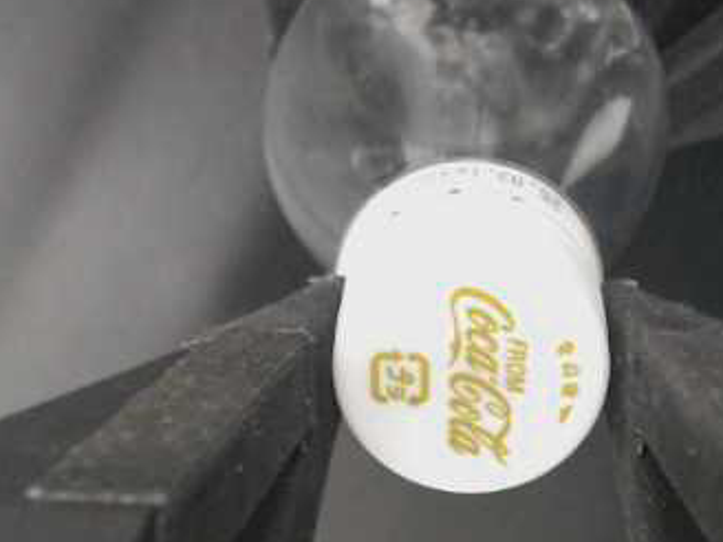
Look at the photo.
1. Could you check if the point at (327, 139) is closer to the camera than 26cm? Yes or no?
yes
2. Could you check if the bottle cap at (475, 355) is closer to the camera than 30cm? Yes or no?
yes
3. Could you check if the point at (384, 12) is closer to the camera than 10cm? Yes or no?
no
